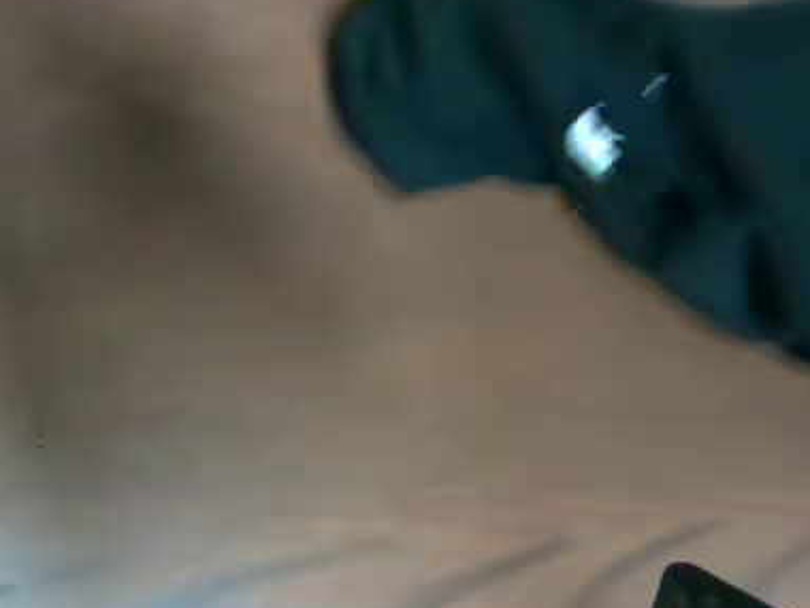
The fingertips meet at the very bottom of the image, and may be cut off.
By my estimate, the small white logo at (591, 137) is 0.330 meters from the camera.
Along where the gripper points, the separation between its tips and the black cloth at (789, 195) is 0.309 meters.
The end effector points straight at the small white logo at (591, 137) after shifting 0.134 meters to the right and 0.021 meters up.
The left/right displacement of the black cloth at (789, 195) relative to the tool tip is 0.264 meters to the right.
